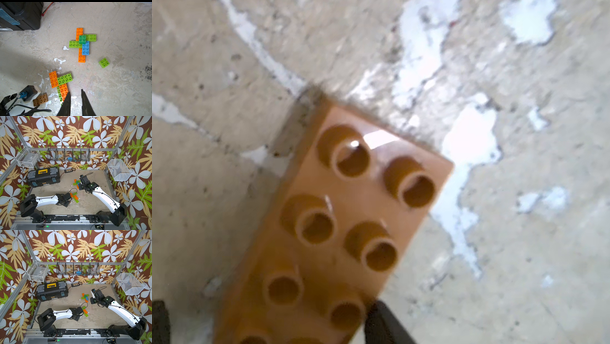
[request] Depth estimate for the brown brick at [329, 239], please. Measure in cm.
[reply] 8.6
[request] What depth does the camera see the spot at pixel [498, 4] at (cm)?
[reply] 9.1
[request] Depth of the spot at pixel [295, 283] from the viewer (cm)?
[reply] 8.8
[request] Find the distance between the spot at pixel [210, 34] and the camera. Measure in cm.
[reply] 7.2
